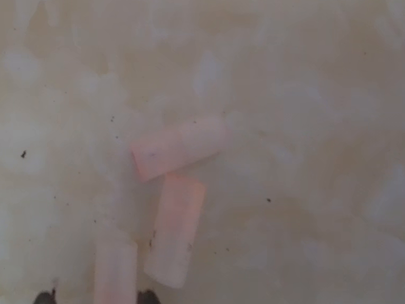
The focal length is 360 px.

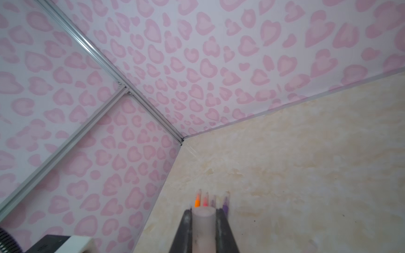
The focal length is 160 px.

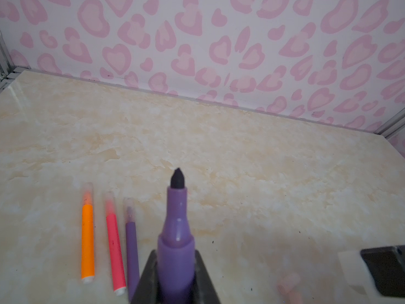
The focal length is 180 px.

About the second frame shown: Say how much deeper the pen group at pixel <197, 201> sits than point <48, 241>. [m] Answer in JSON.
{"estimate_m": 0.386}
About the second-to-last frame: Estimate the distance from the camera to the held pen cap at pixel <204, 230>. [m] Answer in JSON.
{"estimate_m": 0.075}
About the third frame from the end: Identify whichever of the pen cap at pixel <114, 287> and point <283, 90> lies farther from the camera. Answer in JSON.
{"estimate": "point <283, 90>"}
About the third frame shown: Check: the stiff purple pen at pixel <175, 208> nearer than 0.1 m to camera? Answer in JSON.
{"estimate": true}
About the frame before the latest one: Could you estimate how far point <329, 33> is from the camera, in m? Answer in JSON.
{"estimate_m": 0.417}
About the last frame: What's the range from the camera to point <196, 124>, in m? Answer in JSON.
{"estimate_m": 0.474}
